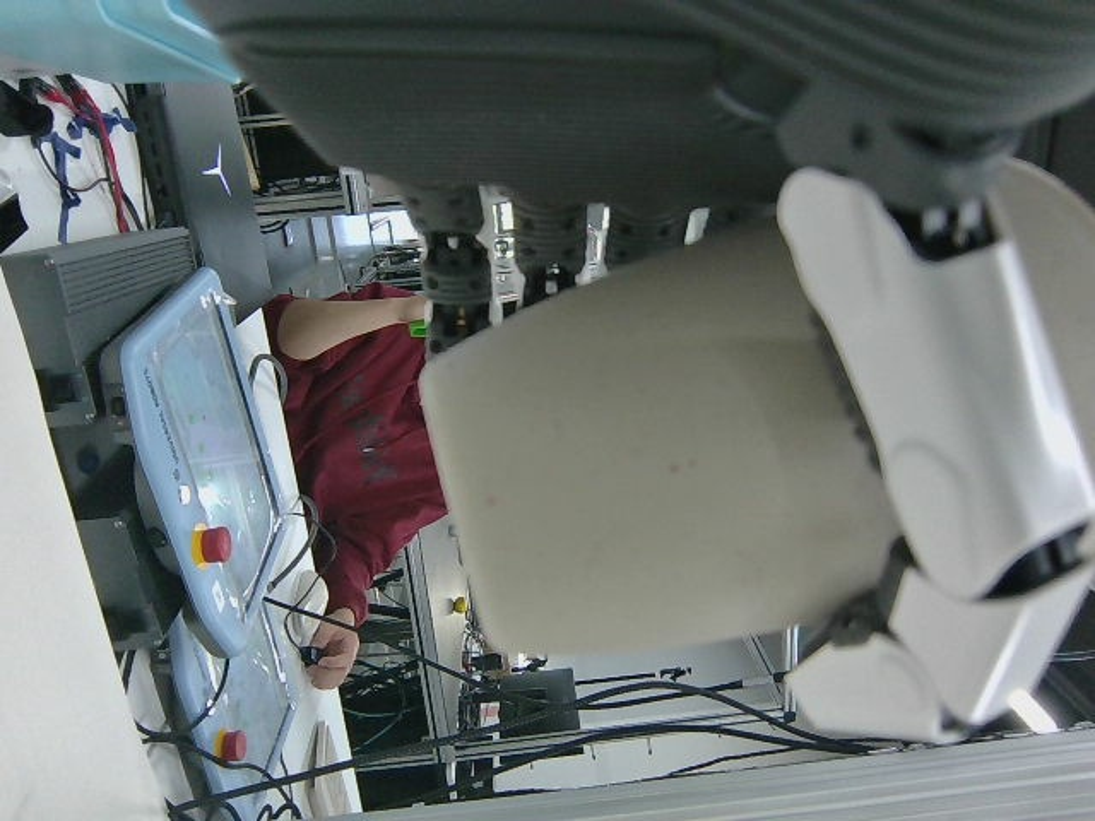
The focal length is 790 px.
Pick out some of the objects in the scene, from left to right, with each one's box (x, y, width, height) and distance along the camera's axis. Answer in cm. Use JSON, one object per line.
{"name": "light blue plastic bin", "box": [0, 0, 240, 82], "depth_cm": 44.9}
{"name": "gray metal box", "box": [0, 229, 195, 199], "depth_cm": 54.3}

